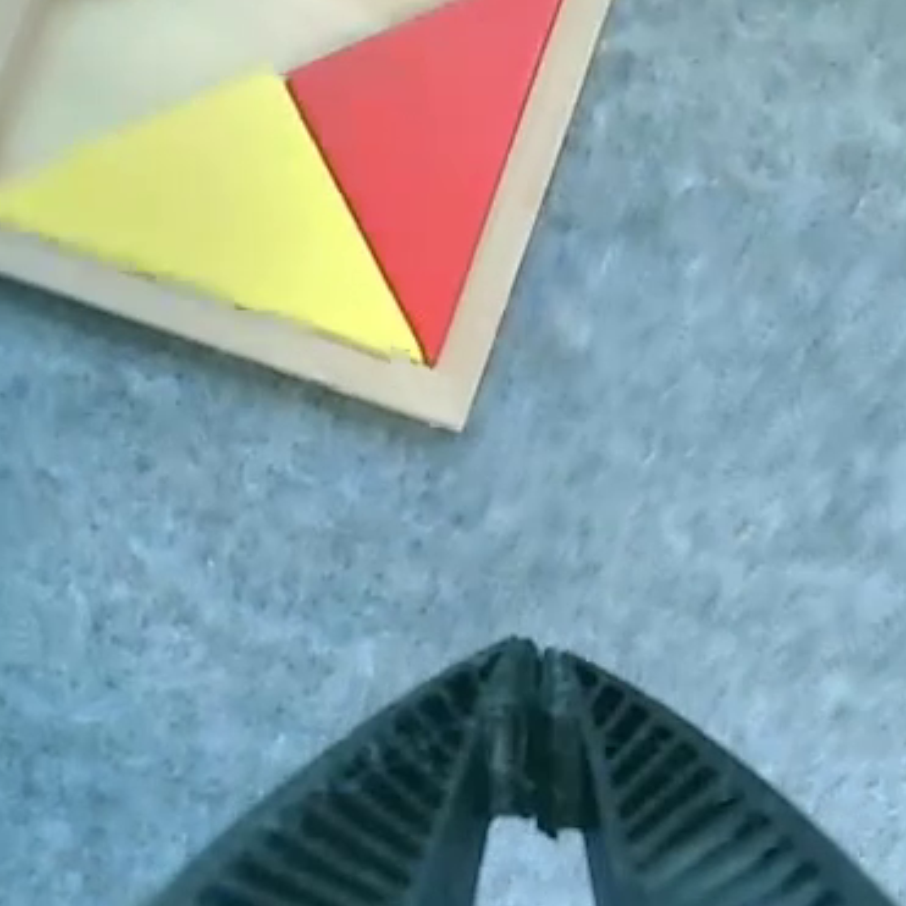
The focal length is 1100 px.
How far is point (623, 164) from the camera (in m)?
0.245
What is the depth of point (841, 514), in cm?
24.8
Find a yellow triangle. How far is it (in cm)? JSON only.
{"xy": [213, 196], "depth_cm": 22.5}
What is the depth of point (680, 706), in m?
0.242
